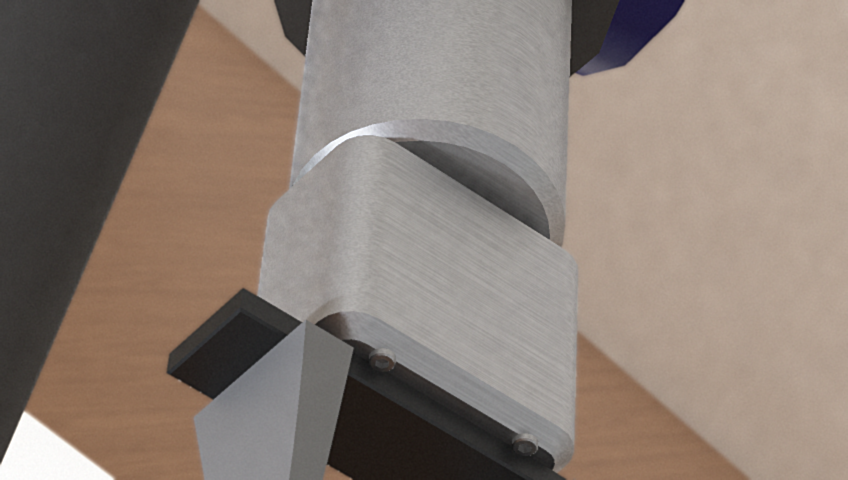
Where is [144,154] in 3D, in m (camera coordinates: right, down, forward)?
(-0.442, -0.135, 4.825)

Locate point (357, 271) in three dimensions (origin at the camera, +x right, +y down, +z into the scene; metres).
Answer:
(-0.012, 0.006, 0.561)

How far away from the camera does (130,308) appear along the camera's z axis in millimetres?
4102

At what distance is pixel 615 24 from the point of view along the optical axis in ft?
2.312

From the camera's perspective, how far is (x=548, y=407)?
1.879 ft

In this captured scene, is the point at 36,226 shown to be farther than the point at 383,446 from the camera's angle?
Yes

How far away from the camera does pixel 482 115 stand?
0.597 metres

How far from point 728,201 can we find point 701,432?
0.364 metres

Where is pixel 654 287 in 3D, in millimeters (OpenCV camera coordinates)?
(367, 76, 4854)

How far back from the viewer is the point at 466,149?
59.4cm

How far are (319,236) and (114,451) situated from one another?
3.052 metres

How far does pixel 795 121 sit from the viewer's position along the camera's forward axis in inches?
184.31

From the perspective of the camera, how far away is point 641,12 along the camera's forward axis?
2.298 feet

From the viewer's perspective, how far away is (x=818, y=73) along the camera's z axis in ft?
15.296

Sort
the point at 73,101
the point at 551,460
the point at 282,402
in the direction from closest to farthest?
the point at 282,402 < the point at 551,460 < the point at 73,101

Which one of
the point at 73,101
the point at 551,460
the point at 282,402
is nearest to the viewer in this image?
the point at 282,402

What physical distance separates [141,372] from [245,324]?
11.038ft

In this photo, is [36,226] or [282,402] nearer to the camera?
[282,402]

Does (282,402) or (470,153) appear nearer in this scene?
(282,402)

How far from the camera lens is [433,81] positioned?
601mm

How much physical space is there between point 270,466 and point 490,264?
0.250 ft

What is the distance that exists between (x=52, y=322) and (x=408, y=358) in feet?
1.238

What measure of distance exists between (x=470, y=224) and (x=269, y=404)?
6.9cm
